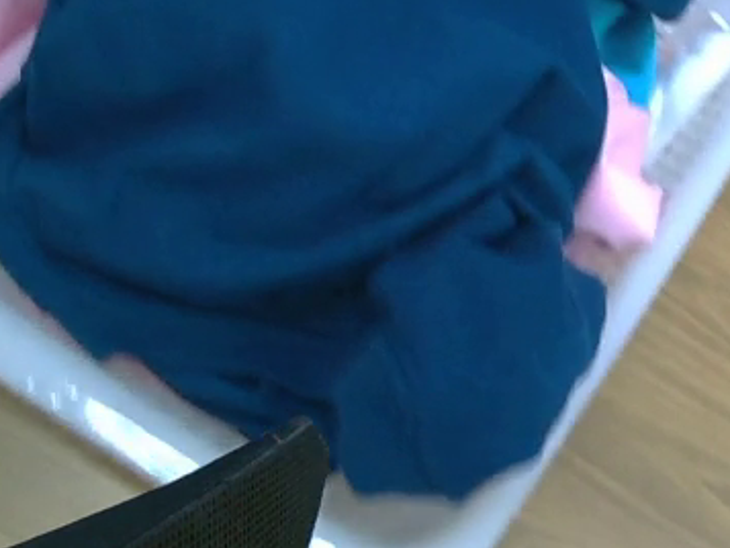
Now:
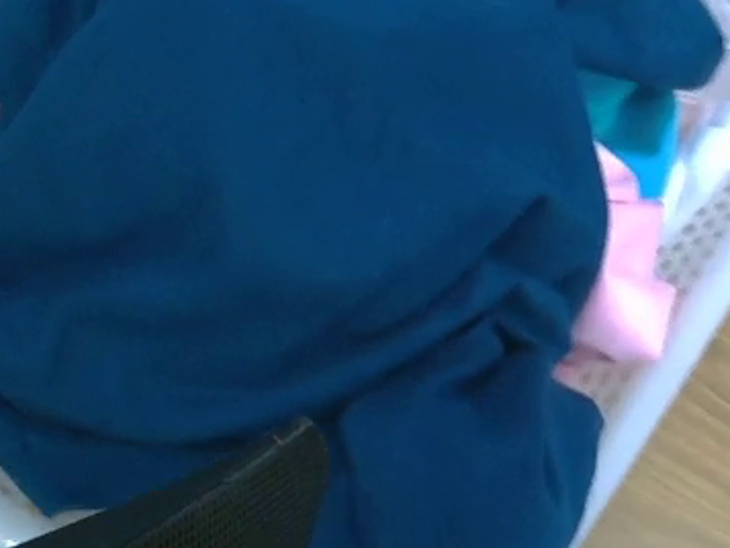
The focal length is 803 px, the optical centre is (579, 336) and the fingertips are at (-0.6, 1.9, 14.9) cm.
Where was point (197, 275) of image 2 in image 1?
[244, 131]
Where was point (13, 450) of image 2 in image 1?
[65, 304]
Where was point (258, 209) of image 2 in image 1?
[302, 71]
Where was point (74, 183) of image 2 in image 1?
[130, 47]
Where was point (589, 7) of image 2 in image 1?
out of view
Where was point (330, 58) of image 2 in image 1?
out of view
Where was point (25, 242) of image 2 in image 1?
[81, 104]
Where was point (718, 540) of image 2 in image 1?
[701, 451]
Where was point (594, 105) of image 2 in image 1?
[590, 11]
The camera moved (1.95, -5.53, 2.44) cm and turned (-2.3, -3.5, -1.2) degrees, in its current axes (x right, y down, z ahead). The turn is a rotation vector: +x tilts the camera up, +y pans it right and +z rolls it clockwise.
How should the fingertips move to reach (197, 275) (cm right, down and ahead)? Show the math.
Match in image 1: (244, 131)
Lens distortion: small
Corrected for the turn = (244, 131) rotated by (2.3, 3.5, 1.2) degrees = (301, 95)
Parallax in y = 95 − 275 = -180 px
Pixels from centre = 95 − 336 = -241 px
Depth = (focal length × move down − pixels from centre × move ahead) / parallax = (803 × (-5.53) − (-241) × 2.44) / (-180) = (-4440.59 − (-588.04)) / (-180) = -3852.55 / (-180) = 21.4 cm
Right of the camera = (x − centre x) × depth / focal length = (197 − 579) × 21.4 / 803 = -10.2 cm
Down from the camera = (y − centre y) × depth / focal length = (275 − 336) × 21.4 / 803 = -1.6 cm
From the fingertips = (right, down, depth) − fingertips = (-10.2, -1.6, 21.4) − (-0.6, 1.9, 14.9) = (-9.6, -3.5, 6.5) cm
Is that point where the fingertips would close? no
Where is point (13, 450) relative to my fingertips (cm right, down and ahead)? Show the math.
Match in image 1: (65, 304)
Lens distortion: small
Corrected for the turn = (65, 304) rotated by (2.3, 3.5, 1.2) degrees = (131, 263)
Parallax in y = 263 − 450 = -187 px
Pixels from centre = 263 − 336 = -73 px
Depth = (focal length × move down − pixels from centre × move ahead) / parallax = (803 × (-5.53) − (-73) × 2.44) / (-187) = (-4440.59 − (-178.12)) / (-187) = -4262.47 / (-187) = 22.8 cm
Right of the camera ≈ -16.3 cm
Down from the camera ≈ 3.3 cm
From the fingertips = (right, down, depth) − fingertips = (-16.3, 3.3, 22.8) − (-0.6, 1.9, 14.9) = (-15.7, 1.4, 7.9) cm
Is that point where the fingertips would close? no
